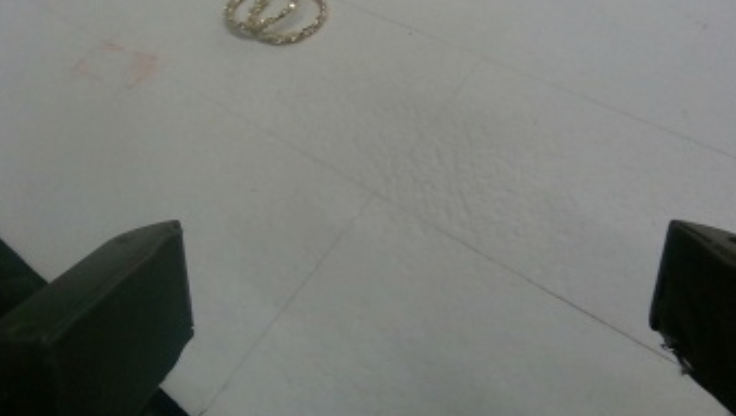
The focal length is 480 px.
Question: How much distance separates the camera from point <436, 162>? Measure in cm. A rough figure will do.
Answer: Its depth is about 21 cm.

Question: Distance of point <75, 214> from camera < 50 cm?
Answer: Yes

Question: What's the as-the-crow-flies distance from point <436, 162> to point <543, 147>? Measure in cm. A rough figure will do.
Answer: About 5 cm.

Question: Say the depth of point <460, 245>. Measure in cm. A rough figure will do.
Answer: Somewhere near 19 cm.

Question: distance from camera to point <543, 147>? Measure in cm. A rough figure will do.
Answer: 20 cm, roughly.

